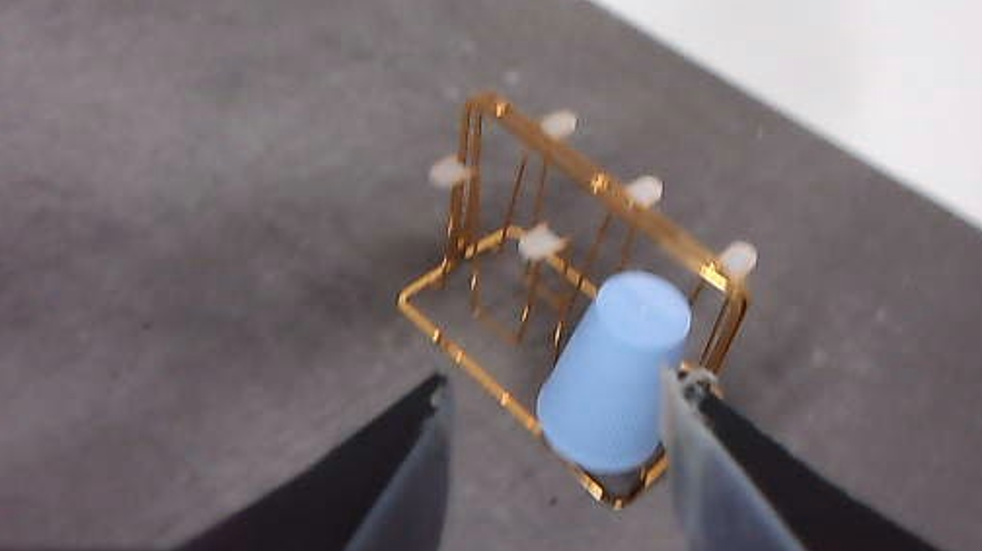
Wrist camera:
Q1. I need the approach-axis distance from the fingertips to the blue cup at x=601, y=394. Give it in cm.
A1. The axial distance from the jaws to the blue cup at x=601, y=394 is 31.5 centimeters.

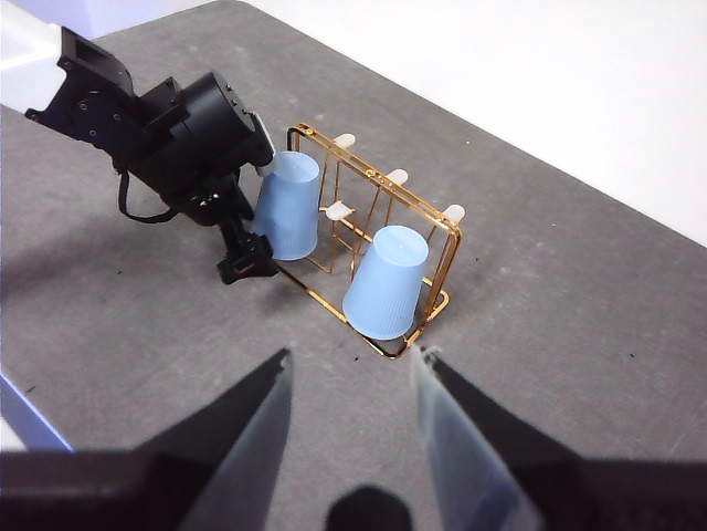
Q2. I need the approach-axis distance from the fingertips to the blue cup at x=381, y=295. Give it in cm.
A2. The axial distance from the jaws to the blue cup at x=381, y=295 is 33.3 centimeters.

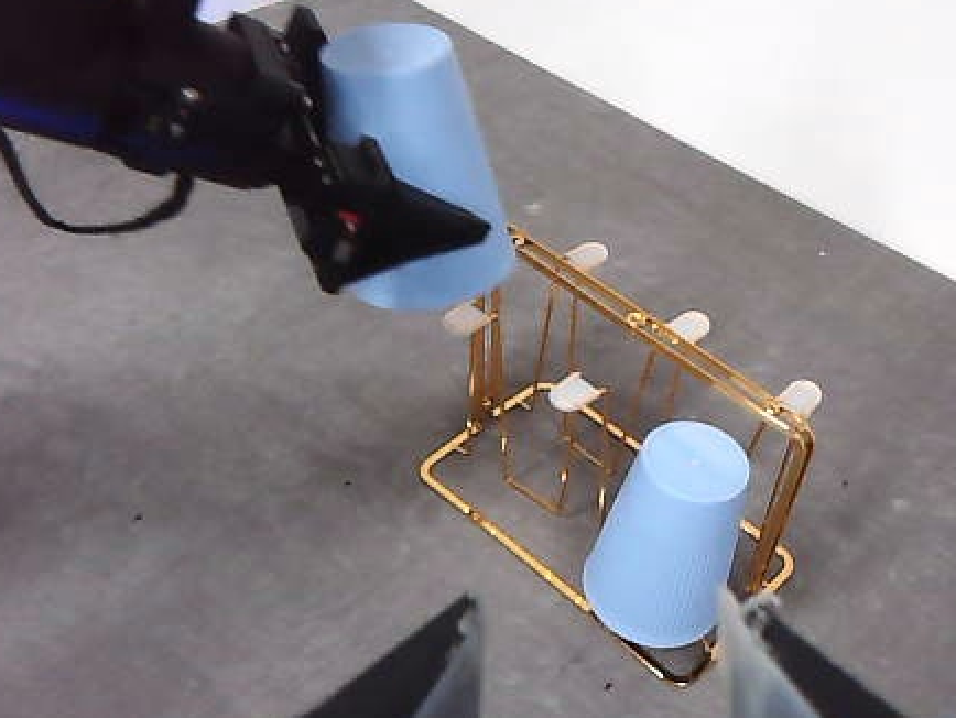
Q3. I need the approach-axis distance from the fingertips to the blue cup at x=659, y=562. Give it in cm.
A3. The axial distance from the jaws to the blue cup at x=659, y=562 is 32.5 centimeters.

